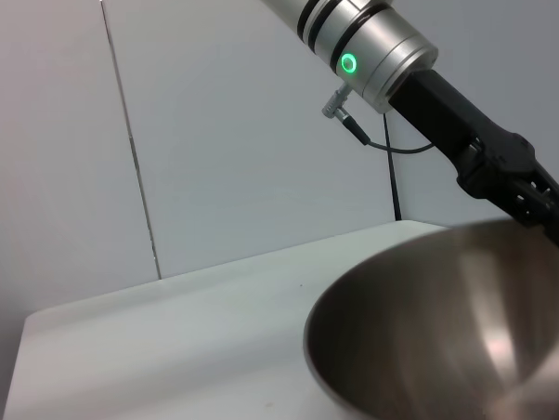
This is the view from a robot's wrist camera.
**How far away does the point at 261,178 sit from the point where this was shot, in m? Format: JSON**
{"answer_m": 0.870}

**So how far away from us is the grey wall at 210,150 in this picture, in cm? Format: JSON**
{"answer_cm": 83.2}

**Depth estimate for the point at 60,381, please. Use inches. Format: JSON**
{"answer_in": 21.0}

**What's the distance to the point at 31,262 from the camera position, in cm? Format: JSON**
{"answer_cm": 76.7}

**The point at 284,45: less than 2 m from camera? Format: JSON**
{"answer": true}

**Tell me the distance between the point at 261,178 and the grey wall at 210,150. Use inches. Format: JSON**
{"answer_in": 3.7}

